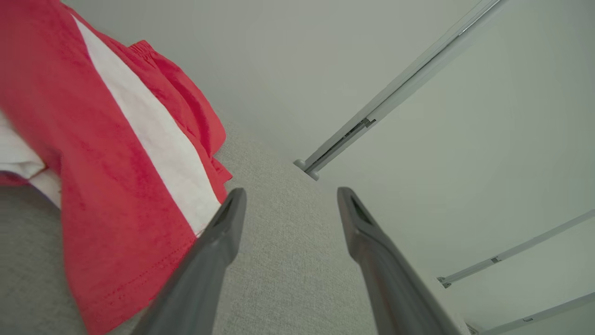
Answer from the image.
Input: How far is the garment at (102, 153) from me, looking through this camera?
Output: About 14.5 centimetres from the camera.
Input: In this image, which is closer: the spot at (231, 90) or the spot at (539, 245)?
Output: It's the spot at (231, 90).
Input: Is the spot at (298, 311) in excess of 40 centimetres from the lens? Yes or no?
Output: No.
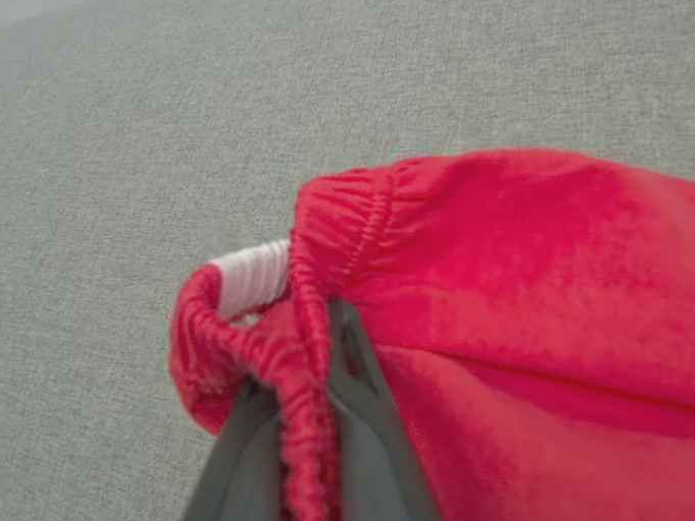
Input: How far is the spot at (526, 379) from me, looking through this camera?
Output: About 14.3 centimetres from the camera.
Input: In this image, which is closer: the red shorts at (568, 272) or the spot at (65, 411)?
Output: It's the red shorts at (568, 272).
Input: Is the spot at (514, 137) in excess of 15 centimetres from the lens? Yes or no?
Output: Yes.
